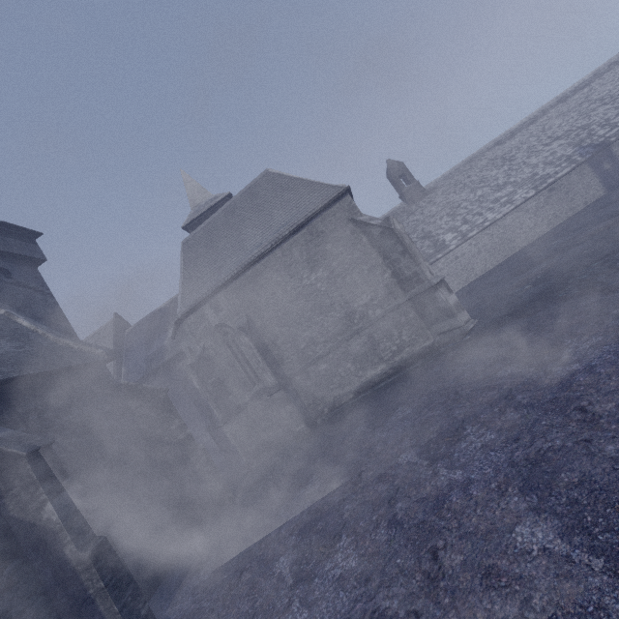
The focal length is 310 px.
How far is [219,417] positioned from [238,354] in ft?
9.74

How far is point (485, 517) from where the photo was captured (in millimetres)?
4348

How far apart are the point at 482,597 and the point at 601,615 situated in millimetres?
1092

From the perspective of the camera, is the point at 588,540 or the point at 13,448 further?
the point at 13,448

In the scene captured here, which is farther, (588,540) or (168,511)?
(168,511)

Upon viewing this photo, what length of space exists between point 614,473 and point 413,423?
15.3 feet

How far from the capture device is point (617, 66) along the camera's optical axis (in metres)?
27.7

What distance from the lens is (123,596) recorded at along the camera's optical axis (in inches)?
262

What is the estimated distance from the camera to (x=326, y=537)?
6117 mm

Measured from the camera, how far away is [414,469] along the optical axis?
6371mm

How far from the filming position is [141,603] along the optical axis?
22.6ft

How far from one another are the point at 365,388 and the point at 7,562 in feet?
36.7

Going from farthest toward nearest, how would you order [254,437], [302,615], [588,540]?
[254,437], [302,615], [588,540]

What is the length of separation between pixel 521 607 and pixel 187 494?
10886 millimetres

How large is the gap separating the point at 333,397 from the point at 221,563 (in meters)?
7.26

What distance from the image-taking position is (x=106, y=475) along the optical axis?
9.27m

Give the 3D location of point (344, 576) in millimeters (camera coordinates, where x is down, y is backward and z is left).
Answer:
(4256, -4926, -562)

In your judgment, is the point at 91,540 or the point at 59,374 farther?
the point at 59,374

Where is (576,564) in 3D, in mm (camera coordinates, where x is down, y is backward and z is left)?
(2638, -3203, -2768)

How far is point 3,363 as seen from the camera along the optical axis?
342 inches

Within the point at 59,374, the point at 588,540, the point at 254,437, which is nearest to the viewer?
the point at 588,540

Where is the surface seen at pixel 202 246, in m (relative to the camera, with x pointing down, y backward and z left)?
(-3.51, -17.14, 5.92)

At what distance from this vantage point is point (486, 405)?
22.6ft
